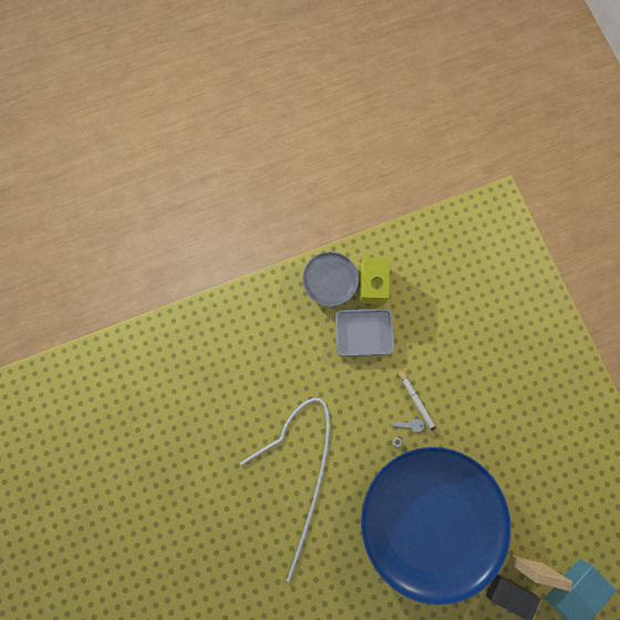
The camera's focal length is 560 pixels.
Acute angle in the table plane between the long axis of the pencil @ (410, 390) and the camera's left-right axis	61 deg
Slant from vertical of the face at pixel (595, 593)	90 deg
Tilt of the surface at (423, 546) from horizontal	0 deg
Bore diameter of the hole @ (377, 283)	2.1 centimetres
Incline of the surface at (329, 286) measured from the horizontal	0 deg
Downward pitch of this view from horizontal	79 deg
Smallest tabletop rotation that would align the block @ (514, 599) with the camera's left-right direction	27 deg
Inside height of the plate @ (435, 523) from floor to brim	2.7 centimetres
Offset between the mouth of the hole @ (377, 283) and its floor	0.8 centimetres
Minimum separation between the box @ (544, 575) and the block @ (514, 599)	2.2 centimetres
